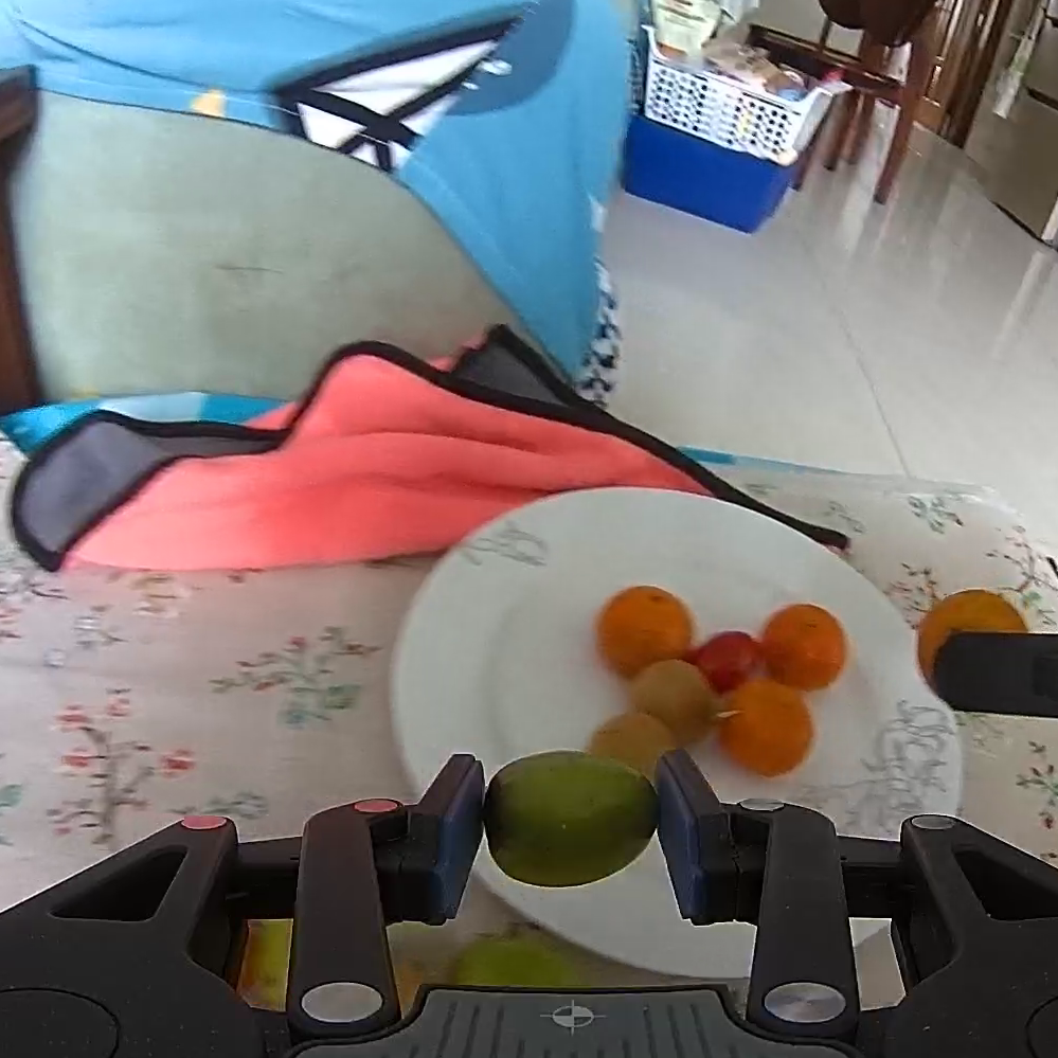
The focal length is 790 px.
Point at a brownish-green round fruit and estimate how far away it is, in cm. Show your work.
Location: (670, 693)
Endpoints: (644, 669), (710, 728)
Apparent span = sqrt((710 - 644)**2 + (728 - 669)**2) = 89 px
Actual span ~ 2.8 cm
Depth = focal length * actual span / apparent span = 790 * 2.8 / 89 = 24.9 cm
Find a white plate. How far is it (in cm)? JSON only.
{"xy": [500, 674], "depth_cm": 26.7}
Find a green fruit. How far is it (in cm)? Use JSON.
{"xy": [565, 818], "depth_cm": 14.1}
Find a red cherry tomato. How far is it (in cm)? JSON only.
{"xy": [730, 660], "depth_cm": 27.0}
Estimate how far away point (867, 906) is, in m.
0.10
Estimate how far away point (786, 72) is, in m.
1.42
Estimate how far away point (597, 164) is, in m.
0.32
